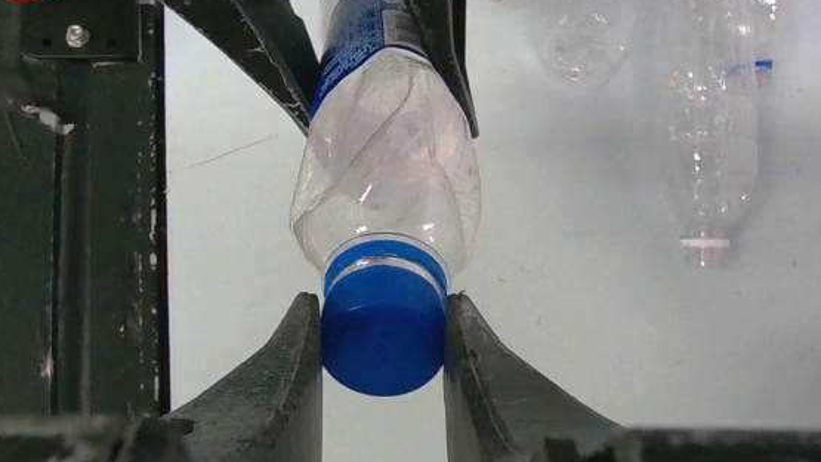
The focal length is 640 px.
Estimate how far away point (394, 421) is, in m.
0.408
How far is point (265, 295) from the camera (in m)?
0.410
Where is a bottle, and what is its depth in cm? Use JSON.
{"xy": [386, 197], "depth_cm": 17.4}
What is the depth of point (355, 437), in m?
0.402
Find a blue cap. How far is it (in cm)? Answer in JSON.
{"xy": [382, 330], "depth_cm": 13.4}
